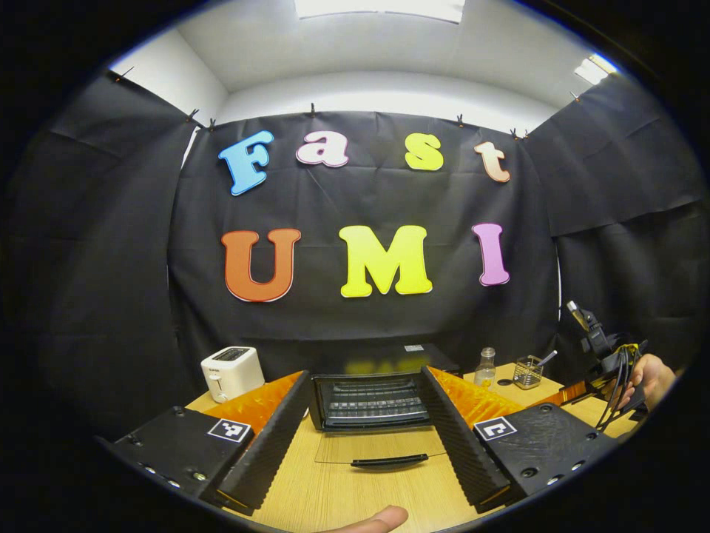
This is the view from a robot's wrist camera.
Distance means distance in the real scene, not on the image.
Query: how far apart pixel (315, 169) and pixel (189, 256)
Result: The actual distance between pixel (315, 169) and pixel (189, 256) is close to 0.609 m.
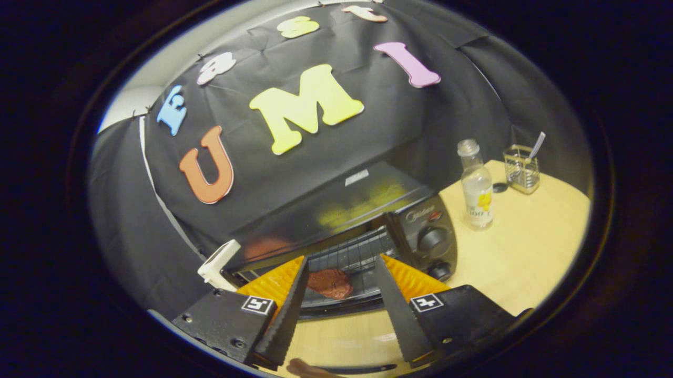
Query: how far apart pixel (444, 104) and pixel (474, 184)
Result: The actual distance between pixel (444, 104) and pixel (474, 184) is close to 0.472 m.
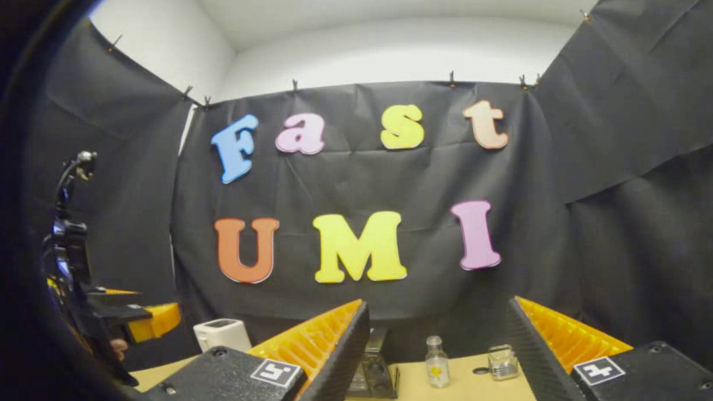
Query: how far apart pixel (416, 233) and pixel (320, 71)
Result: The actual distance between pixel (416, 233) and pixel (320, 71) is close to 1.526 m.
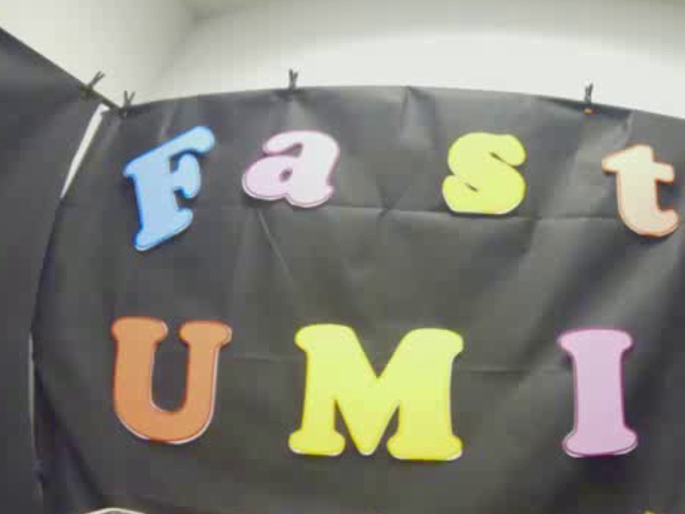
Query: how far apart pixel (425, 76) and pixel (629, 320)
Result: The actual distance between pixel (425, 76) and pixel (629, 320) is close to 0.953 m.
